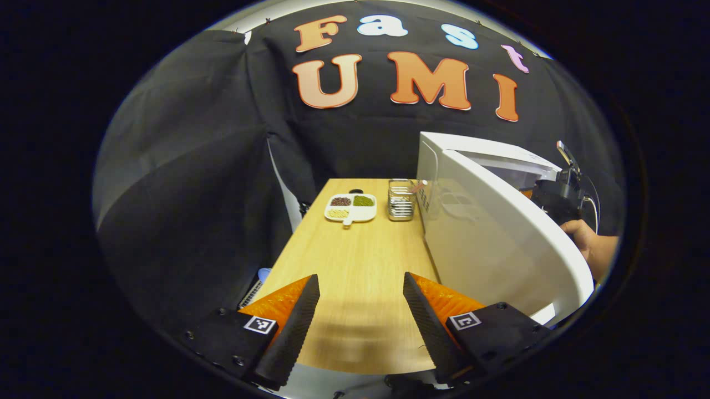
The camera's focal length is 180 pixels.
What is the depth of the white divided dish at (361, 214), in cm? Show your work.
Actual span ≈ 15.6 cm
Opposite edges: (325, 209), (376, 209)
Span in the image = 376 - 325 = 51 px
Distance from the camera = focal length * actual span / span in the image = 180 * 15.6 / 51 = 55.1 cm
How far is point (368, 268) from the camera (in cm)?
35.0
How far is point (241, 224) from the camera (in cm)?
66.2
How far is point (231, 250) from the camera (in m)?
0.589
